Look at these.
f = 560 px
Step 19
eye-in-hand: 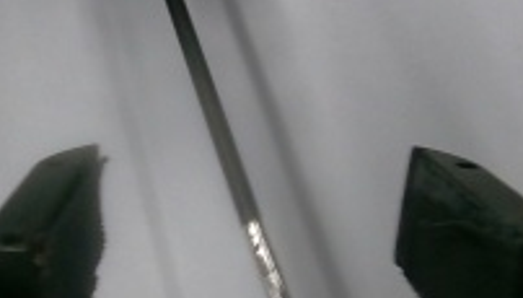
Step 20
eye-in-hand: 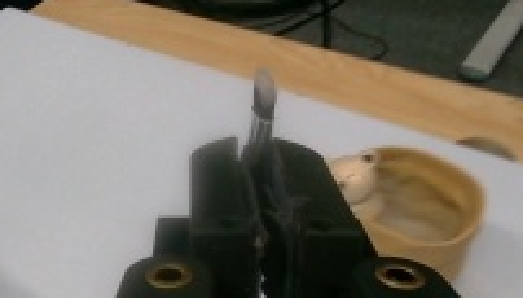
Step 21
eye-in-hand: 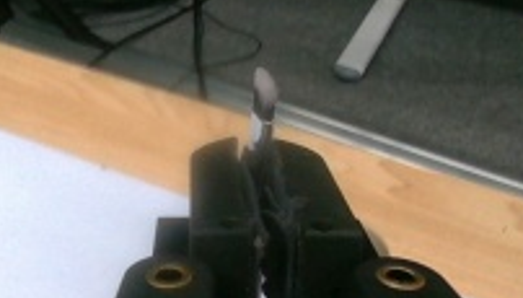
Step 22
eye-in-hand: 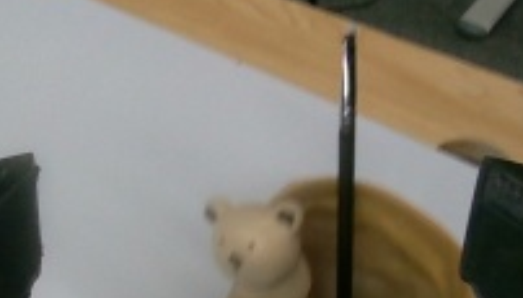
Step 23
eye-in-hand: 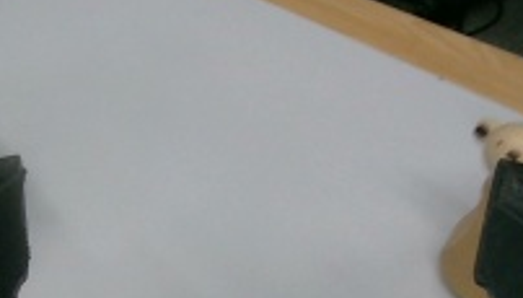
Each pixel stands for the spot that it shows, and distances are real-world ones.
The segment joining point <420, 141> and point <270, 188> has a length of 105 millimetres.
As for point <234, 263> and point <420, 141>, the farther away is point <420, 141>.
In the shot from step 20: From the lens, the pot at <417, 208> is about 355 millimetres away.
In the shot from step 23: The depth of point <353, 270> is 300 millimetres.
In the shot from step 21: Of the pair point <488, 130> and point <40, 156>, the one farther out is point <488, 130>.
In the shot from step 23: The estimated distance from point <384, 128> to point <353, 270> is 121 millimetres.
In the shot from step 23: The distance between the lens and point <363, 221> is 326 millimetres.
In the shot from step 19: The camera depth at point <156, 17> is 242 millimetres.
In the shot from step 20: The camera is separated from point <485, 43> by 1539 millimetres.
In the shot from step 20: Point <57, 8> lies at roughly 682 millimetres from the camera.
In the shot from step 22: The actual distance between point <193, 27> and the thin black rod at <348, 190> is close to 253 millimetres.
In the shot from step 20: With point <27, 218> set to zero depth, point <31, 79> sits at 131 millimetres.
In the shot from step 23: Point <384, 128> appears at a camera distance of 387 millimetres.
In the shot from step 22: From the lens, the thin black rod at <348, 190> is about 205 millimetres away.
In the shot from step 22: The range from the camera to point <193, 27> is 419 millimetres.
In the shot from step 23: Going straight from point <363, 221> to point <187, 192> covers 104 millimetres.
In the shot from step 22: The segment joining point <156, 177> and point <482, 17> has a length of 1207 millimetres.
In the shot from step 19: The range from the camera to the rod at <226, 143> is 226 millimetres.
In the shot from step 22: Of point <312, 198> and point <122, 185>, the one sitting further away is point <122, 185>.
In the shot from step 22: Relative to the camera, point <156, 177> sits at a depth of 306 millimetres.
